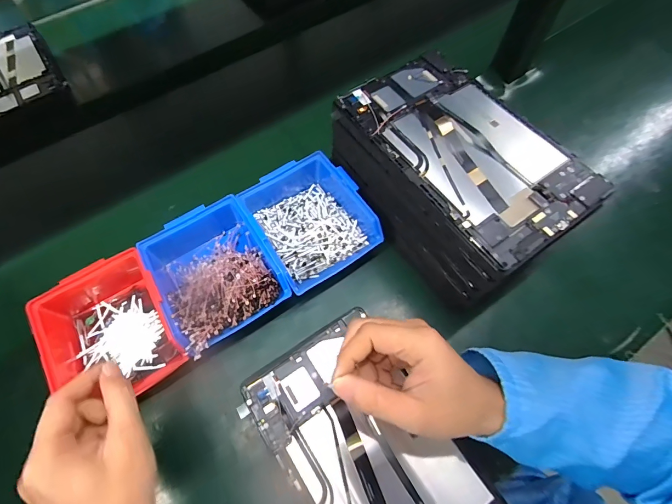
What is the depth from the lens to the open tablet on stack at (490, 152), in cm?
35.8
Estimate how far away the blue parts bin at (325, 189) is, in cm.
43.2
